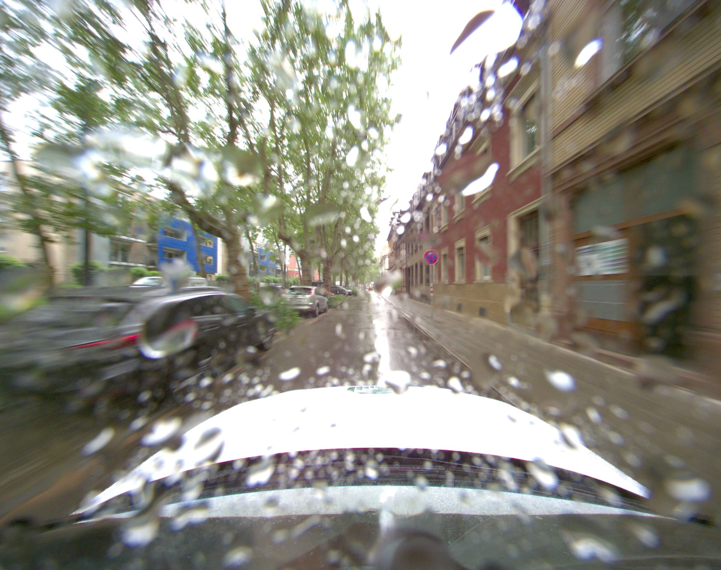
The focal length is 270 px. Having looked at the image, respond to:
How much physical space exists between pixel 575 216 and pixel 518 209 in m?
2.08

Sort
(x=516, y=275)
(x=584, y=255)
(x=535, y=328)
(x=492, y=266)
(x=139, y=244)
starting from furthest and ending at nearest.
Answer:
1. (x=139, y=244)
2. (x=492, y=266)
3. (x=516, y=275)
4. (x=535, y=328)
5. (x=584, y=255)

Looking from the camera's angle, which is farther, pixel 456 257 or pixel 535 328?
pixel 456 257

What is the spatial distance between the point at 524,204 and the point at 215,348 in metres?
8.13

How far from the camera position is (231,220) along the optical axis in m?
9.26

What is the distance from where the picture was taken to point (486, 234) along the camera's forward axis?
9889 millimetres

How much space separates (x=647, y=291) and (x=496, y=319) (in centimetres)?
369

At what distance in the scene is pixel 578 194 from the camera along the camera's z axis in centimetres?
584

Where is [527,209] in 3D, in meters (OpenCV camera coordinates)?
(4.48, -2.01, 7.48)

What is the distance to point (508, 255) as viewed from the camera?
8.39 meters

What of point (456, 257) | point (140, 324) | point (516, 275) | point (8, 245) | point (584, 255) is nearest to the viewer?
point (140, 324)

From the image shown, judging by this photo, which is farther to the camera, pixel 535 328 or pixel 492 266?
pixel 492 266

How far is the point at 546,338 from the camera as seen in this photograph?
6.42m

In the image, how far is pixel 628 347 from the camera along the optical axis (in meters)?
4.64

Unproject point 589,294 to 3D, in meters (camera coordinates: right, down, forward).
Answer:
(4.55, 0.23, 5.47)

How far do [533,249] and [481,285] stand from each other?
313cm

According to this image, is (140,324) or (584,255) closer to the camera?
(140,324)

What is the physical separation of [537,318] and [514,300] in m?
1.33

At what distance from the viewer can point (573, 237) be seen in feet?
19.2

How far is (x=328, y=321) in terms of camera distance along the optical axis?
433 inches

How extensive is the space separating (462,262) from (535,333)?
688 centimetres

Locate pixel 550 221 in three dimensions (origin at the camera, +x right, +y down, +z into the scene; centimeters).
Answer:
(438, -144, 637)

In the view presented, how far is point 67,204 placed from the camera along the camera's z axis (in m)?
10.1
